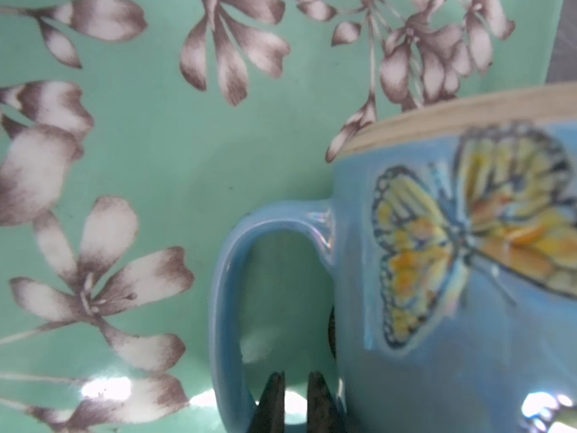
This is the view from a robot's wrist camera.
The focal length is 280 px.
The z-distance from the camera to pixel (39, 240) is 0.090 metres.
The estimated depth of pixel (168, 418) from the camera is 0.104 metres.
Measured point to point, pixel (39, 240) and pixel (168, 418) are 0.072 metres apart.
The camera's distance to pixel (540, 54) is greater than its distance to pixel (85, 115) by 0.060 metres.
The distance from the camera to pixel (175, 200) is 0.101 metres.
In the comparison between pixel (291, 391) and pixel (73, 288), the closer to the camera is pixel (73, 288).
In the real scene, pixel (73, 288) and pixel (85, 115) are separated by 0.052 metres, point to point.
